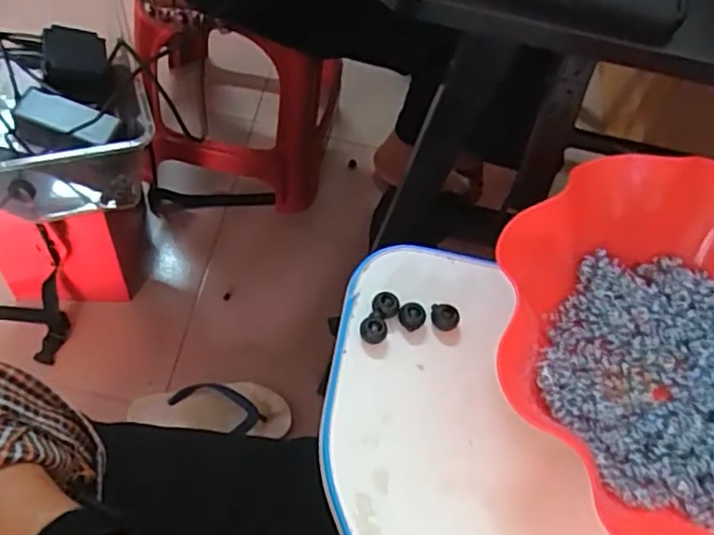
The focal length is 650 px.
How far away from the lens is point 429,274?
414 mm

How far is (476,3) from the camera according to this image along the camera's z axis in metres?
0.39

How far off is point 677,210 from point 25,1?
0.76 meters

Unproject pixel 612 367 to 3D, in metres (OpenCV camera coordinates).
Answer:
(0.140, 0.056, 0.395)

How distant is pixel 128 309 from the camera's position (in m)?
1.03

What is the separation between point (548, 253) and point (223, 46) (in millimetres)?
1041

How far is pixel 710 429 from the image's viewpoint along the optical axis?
375mm

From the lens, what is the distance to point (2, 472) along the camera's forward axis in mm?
287

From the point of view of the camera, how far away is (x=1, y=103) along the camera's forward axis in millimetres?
791

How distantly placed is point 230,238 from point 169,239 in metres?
0.11

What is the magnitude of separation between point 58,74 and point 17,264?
352mm

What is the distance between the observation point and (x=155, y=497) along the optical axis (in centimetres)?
43.1

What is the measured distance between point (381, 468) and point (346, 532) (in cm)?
3.7

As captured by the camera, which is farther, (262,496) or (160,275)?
(160,275)

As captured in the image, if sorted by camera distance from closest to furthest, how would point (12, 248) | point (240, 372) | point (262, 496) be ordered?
1. point (262, 496)
2. point (12, 248)
3. point (240, 372)

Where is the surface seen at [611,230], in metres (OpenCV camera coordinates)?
(0.147, -0.022, 0.414)

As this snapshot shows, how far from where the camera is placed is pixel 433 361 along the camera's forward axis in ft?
1.27

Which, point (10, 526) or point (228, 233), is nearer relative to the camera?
point (10, 526)

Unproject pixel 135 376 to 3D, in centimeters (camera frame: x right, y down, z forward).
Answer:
(-35.7, 17.4, 100.4)

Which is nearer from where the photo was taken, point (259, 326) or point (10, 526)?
point (10, 526)

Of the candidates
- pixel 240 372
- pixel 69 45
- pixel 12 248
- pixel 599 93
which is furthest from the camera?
pixel 599 93

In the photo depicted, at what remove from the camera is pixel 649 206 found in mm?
409

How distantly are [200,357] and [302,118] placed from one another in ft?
1.39
